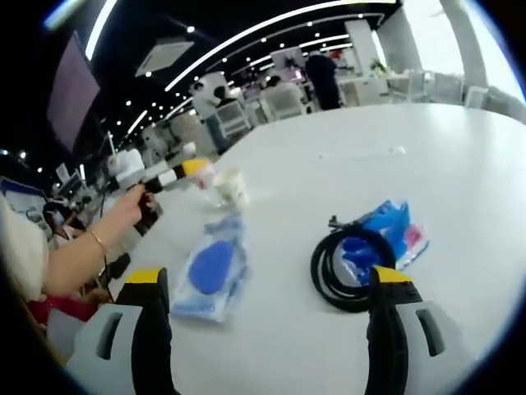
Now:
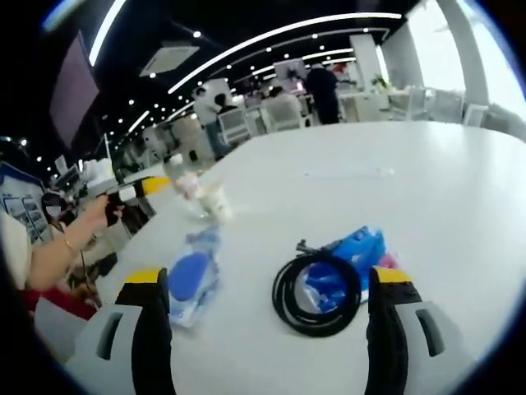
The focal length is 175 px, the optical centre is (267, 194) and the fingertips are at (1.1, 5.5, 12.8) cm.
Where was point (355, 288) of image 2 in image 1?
[391, 260]
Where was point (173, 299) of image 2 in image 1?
[199, 294]
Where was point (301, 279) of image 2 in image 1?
[338, 254]
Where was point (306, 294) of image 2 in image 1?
[346, 268]
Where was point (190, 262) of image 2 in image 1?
[212, 253]
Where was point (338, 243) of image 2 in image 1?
[368, 217]
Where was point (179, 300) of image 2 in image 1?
[206, 294]
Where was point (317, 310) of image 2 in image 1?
[357, 284]
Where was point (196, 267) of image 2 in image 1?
[221, 256]
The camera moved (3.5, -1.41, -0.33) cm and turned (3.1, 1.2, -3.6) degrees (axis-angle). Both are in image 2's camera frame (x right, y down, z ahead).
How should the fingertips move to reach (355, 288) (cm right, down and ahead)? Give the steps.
In image 1: (391, 260)
Lens distortion: too large to triangulate
Depth ≈ 15.7 cm
Right of the camera ≈ 10.0 cm
Down from the camera ≈ 10.7 cm
From the fingertips = (right, down, depth) − fingertips = (10.0, 10.7, 15.7) − (1.1, 5.5, 12.8) = (8.9, 5.2, 2.9) cm
Between the fingers? no
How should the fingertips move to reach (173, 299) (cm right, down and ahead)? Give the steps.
In image 1: (199, 294)
Lens distortion: too large to triangulate
Depth ≈ 21.7 cm
Right of the camera ≈ -15.3 cm
Down from the camera ≈ 17.4 cm
From the fingertips = (right, down, depth) − fingertips = (-15.3, 17.4, 21.7) − (1.1, 5.5, 12.8) = (-16.4, 11.9, 8.9) cm
Between the fingers? no
